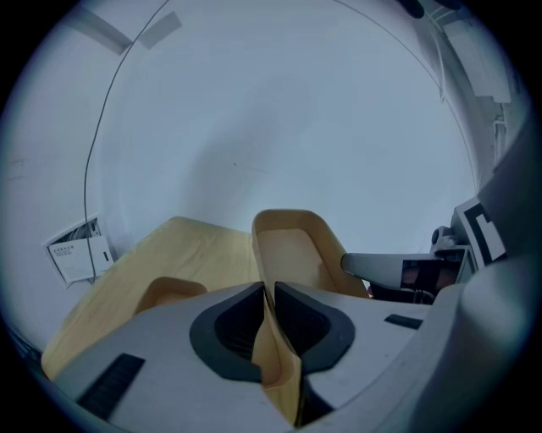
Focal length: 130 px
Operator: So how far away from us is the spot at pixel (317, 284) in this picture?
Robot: It's about 0.153 m away.
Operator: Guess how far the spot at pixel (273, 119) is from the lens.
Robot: 0.363 m, roughly.
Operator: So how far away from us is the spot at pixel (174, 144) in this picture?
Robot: About 0.358 m.
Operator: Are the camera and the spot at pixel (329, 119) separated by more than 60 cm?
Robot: nope
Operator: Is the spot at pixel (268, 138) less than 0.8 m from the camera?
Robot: yep
